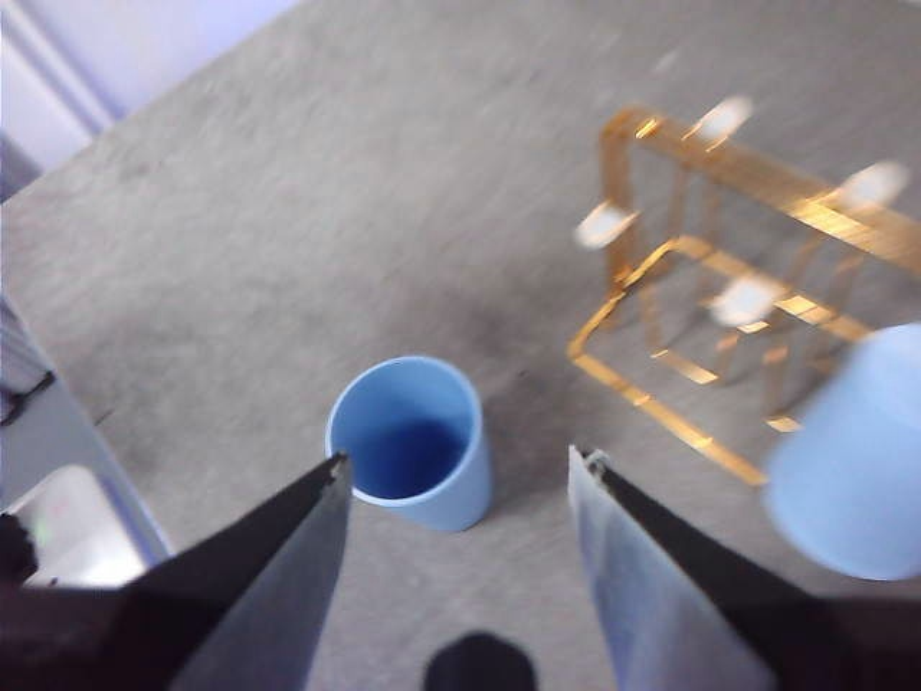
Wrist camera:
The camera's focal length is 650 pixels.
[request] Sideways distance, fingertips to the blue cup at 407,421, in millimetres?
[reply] 40 millimetres left
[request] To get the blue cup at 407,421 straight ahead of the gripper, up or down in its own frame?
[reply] Down
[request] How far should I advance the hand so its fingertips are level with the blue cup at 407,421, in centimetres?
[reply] Approximately 25 centimetres
